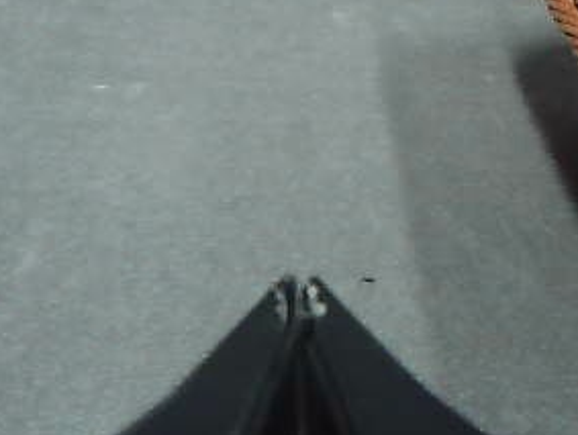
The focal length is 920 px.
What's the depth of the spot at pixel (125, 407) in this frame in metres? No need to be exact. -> roughly 0.27 m
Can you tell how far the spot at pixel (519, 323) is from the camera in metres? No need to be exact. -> roughly 0.29 m
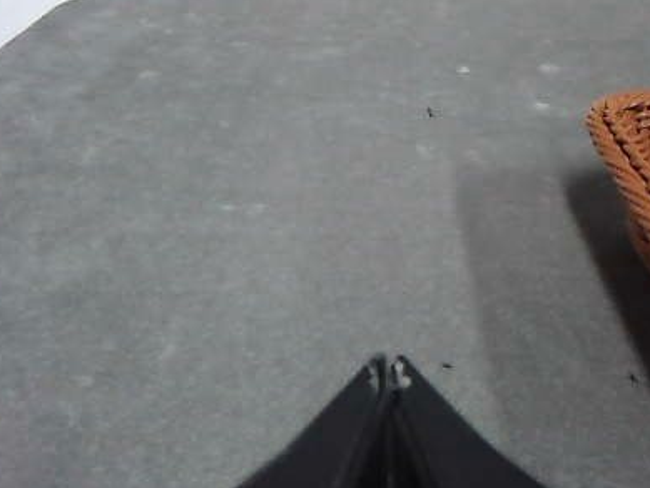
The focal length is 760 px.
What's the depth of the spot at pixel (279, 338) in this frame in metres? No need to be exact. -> roughly 0.32 m
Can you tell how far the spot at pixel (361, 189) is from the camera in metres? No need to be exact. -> roughly 0.42 m
